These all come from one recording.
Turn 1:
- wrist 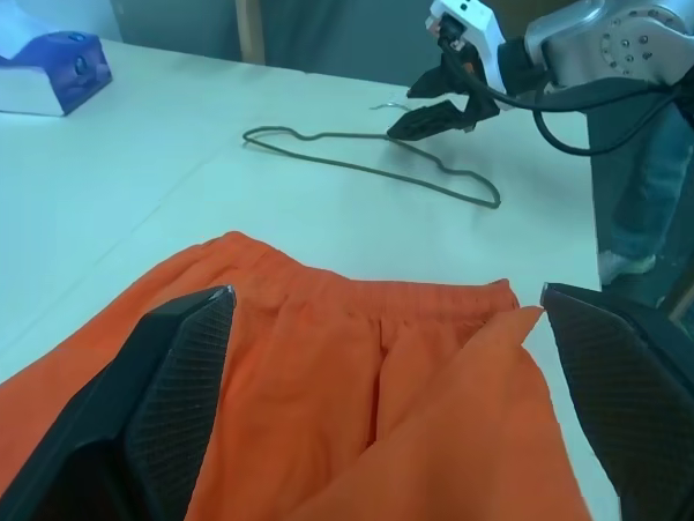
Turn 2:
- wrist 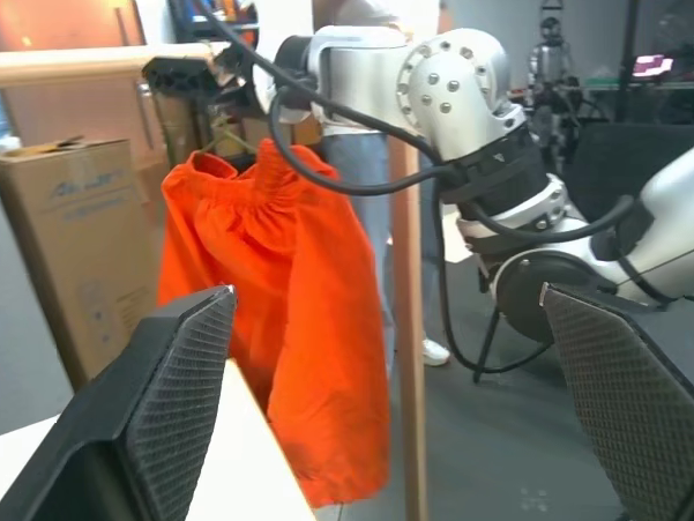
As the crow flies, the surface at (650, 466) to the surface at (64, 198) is 110.4 cm.
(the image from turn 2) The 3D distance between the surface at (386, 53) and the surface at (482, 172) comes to 9.1 cm.
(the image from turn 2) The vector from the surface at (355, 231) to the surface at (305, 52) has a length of 22.0 cm.
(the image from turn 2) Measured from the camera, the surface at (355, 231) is 47.9 cm away.
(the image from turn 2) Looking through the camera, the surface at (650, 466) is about 6.9 cm away.
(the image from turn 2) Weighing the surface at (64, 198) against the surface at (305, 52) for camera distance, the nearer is the surface at (305, 52).
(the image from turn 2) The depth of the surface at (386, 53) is 26.8 cm.
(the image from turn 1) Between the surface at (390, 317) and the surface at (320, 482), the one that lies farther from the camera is the surface at (390, 317).
